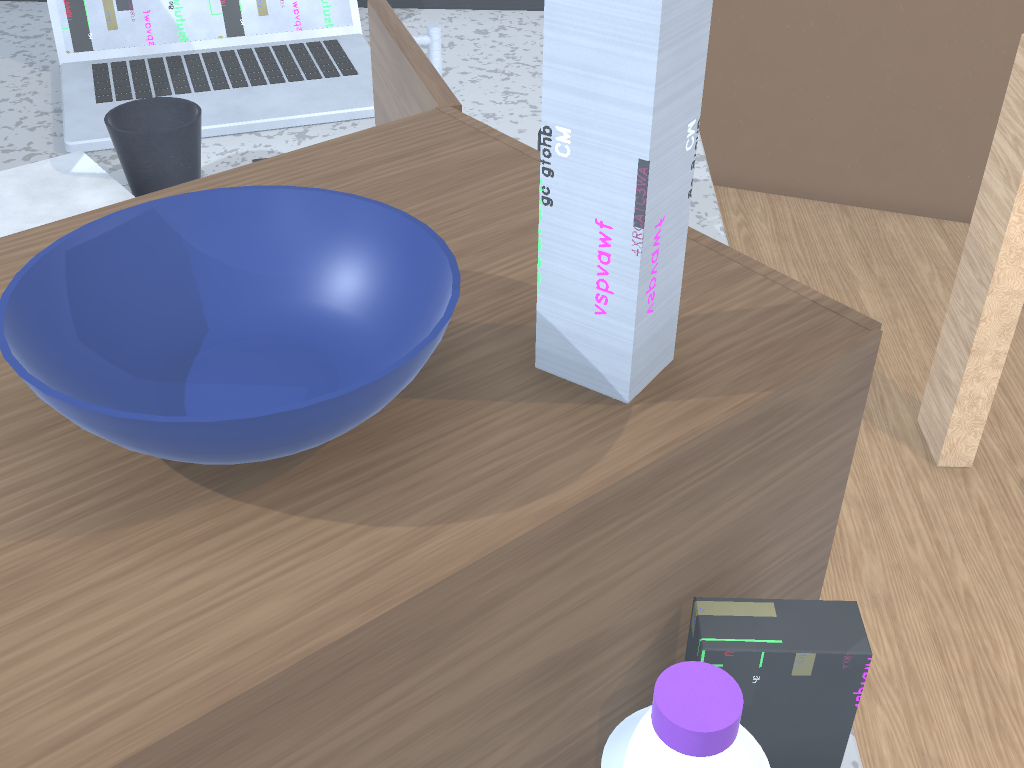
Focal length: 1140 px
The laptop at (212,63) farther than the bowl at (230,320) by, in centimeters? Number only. 73.2
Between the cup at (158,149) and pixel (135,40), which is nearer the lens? cup at (158,149)
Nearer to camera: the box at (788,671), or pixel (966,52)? box at (788,671)
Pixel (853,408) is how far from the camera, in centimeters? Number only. 51.2
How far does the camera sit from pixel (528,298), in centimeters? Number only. 51.4
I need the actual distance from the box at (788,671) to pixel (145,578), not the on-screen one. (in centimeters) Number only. 25.9
